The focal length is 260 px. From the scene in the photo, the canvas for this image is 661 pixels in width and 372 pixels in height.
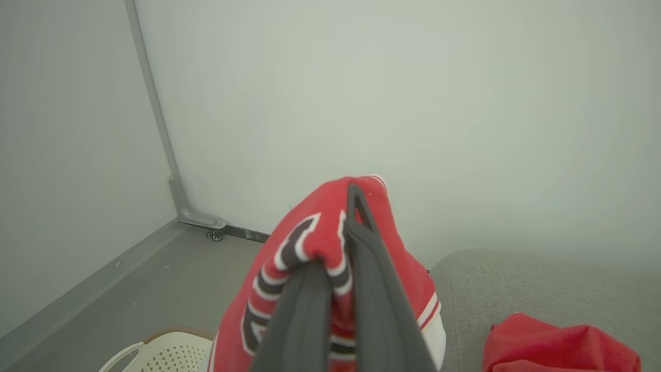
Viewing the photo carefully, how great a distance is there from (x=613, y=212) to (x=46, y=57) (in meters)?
1.437

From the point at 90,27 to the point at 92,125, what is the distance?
10.69 inches

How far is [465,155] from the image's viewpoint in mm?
643

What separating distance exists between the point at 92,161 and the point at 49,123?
0.144 meters

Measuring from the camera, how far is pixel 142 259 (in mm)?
926

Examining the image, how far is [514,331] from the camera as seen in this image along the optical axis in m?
0.273

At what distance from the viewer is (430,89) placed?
1.980ft

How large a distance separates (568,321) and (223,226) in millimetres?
1019

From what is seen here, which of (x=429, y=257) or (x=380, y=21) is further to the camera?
(x=429, y=257)

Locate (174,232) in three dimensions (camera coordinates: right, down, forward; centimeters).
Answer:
(-63.9, 20.0, 104.6)

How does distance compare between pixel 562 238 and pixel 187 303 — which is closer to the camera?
pixel 562 238

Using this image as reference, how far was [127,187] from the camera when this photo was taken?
838 millimetres

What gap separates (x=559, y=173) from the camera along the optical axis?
588mm

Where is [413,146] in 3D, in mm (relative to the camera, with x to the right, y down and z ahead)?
(223, -100, 676)

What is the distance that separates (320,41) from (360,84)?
0.144 metres

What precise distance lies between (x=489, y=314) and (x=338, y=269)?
37.8cm

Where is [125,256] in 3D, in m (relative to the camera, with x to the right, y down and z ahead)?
(-0.700, 0.247, 0.858)

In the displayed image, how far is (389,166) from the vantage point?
72.1 centimetres

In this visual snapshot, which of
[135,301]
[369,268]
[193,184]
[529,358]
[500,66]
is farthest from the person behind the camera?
[193,184]

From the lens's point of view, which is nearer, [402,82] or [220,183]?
[402,82]

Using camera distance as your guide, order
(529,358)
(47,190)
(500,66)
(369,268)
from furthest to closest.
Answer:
(47,190), (500,66), (529,358), (369,268)

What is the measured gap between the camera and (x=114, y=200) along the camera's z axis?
0.803m

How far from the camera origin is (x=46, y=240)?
0.640m
